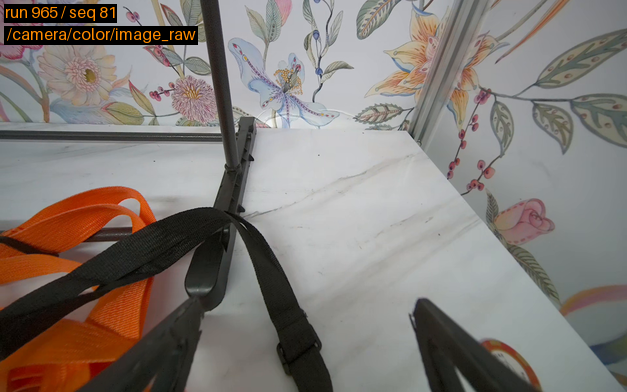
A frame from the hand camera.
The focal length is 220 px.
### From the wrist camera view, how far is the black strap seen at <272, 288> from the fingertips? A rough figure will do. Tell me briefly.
approx 101 mm

